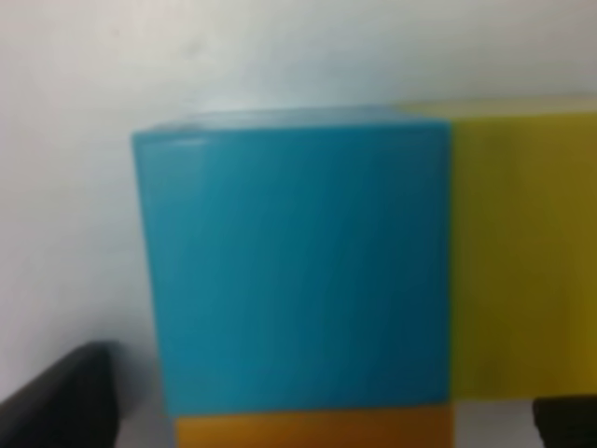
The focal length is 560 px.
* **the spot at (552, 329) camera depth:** 7.7 centimetres
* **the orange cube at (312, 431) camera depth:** 7.9 centimetres
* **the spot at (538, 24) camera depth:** 10.8 centimetres
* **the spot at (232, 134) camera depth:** 6.6 centimetres
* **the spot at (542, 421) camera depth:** 11.7 centimetres
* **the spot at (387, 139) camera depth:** 6.7 centimetres
